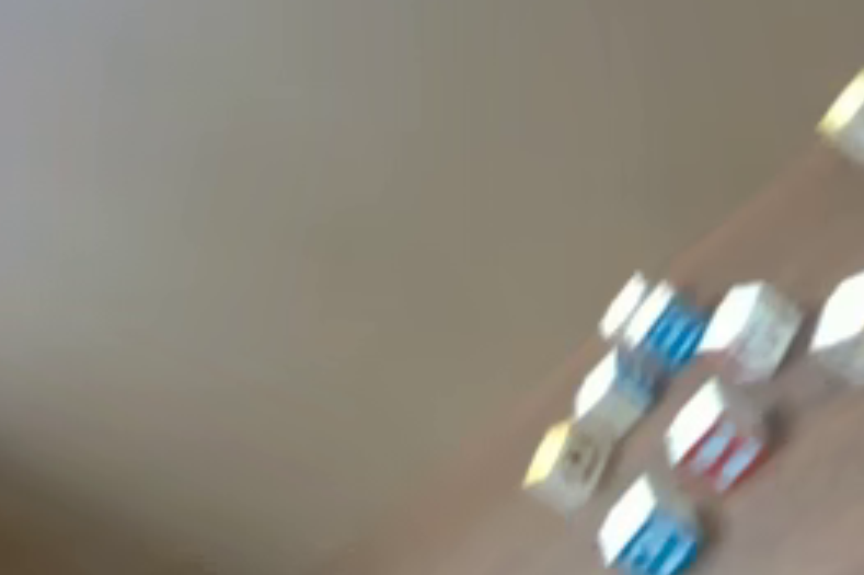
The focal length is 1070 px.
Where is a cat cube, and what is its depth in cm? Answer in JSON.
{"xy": [648, 537], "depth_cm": 46.6}
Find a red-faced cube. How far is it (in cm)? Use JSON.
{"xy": [721, 425], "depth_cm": 46.6}
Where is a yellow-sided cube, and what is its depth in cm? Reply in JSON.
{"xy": [560, 484], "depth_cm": 60.1}
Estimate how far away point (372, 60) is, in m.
0.665
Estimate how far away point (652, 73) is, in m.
0.634
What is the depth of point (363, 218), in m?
0.750
